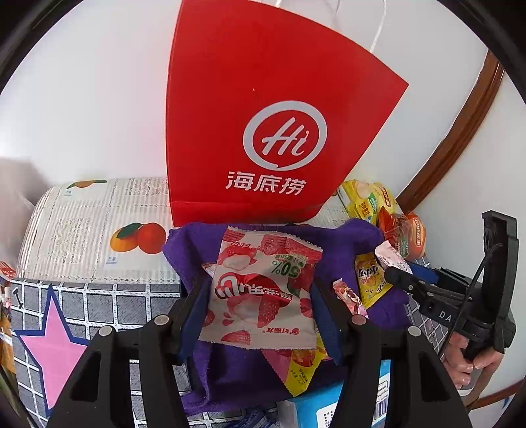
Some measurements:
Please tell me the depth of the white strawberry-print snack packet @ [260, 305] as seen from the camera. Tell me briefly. The white strawberry-print snack packet @ [260, 305] appears at a camera distance of 10 cm.
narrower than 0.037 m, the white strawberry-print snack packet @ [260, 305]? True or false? false
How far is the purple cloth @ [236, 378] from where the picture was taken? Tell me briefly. The purple cloth @ [236, 378] lies at roughly 17 cm from the camera.
